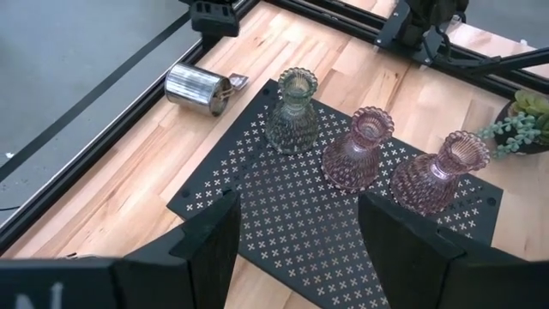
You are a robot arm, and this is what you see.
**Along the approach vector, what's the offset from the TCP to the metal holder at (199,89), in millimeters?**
About 385 millimeters.

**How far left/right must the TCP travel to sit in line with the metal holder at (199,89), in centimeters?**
14 centimeters to the left.

